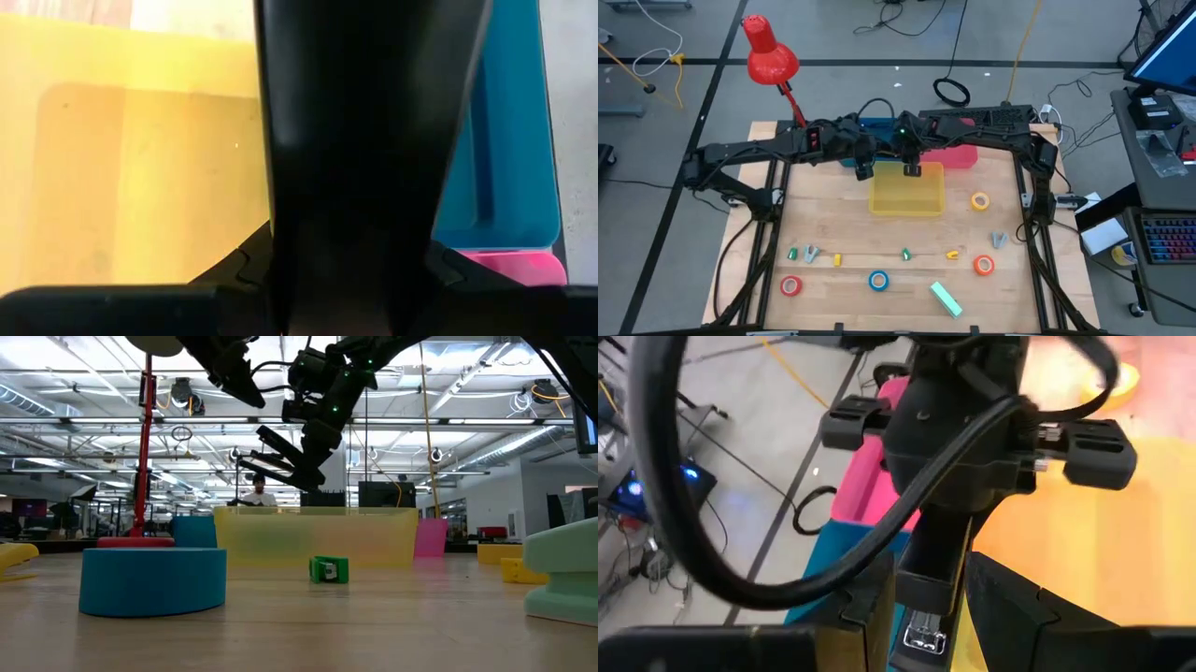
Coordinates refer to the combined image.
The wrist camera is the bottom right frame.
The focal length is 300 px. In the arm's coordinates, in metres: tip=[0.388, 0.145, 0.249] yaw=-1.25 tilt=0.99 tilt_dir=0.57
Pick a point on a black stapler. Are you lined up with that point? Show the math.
Black stapler: pixel (931, 588)
Where the gripper would land if lowered vertically: (948, 588)
Offset right in the image ≈ -0.007 m
Offset up in the image ≈ 0.001 m
Image right, in the arm's axes = (cos(yaw), sin(yaw)) = (cos(-1.25), sin(-1.25)) = (0.315, -0.949)
Image up, in the arm's axes = (-sin(yaw), cos(yaw)) = (0.949, 0.315)
Move = offset right · image right + offset up · image up = -0.007 · (0.315, -0.949) + 0.001 · (0.949, 0.315) = (-0.001, 0.007) m
Target = tip + move = (0.388, 0.145) + (-0.001, 0.007) = (0.387, 0.152) m
Distance to move = √((-0.001)² + 0.007²) = 0.007 m
Lined up (within 0.02 m)? 0.007 < 0.02, so yes
